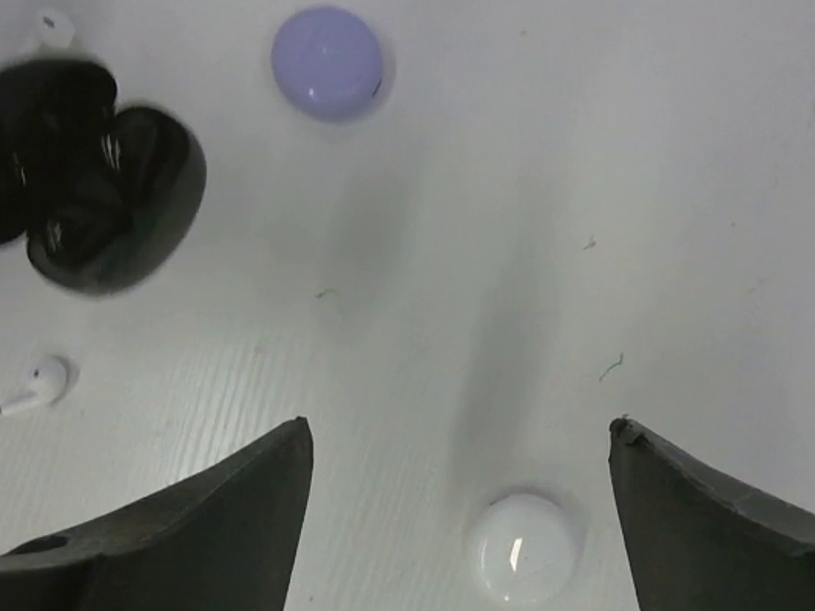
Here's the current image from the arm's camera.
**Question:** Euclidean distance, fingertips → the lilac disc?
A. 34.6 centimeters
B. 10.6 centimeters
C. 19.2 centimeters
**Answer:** C.

